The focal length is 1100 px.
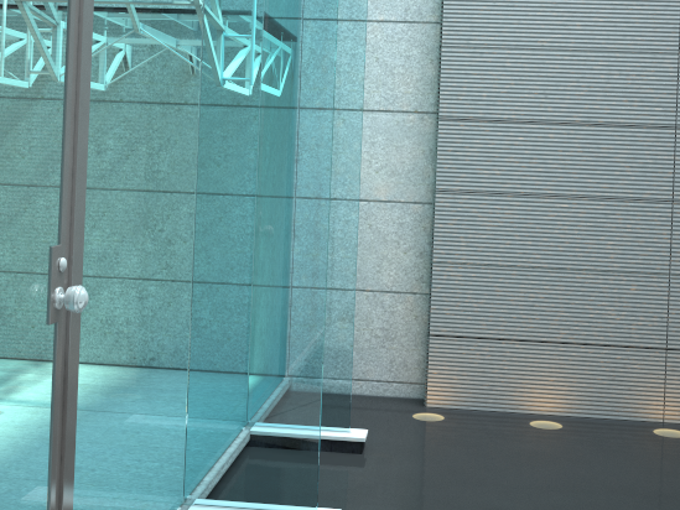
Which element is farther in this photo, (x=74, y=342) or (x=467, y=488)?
(x=467, y=488)

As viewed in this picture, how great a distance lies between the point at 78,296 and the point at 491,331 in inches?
116

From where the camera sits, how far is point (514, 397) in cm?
474

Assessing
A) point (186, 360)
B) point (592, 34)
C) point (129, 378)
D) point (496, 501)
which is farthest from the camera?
point (592, 34)

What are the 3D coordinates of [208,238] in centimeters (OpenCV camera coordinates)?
(-37, -5, 308)

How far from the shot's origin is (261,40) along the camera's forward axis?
3.02 metres

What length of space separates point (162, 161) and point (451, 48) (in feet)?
7.34

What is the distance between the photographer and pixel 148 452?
9.00 feet

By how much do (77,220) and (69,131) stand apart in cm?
17

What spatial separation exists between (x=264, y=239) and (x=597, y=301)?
6.85 feet

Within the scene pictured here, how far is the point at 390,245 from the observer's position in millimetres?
4925

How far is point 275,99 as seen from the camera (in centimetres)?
303

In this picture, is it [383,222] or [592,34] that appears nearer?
[592,34]

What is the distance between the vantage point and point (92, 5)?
2.09 metres

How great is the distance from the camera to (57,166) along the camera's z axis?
2.00 metres

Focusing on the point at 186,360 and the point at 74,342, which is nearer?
the point at 74,342

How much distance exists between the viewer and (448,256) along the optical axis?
4.72 meters

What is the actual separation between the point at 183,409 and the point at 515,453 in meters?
1.50

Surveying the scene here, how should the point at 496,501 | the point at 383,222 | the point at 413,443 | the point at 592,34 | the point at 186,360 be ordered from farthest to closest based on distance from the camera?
the point at 383,222, the point at 592,34, the point at 413,443, the point at 496,501, the point at 186,360

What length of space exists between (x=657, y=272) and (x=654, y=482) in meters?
1.12

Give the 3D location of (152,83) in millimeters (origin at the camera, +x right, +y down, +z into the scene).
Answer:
(-443, -406, 2574)

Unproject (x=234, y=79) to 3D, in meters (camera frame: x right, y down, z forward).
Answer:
(-0.29, -0.49, 3.03)

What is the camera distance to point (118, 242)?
7.83ft
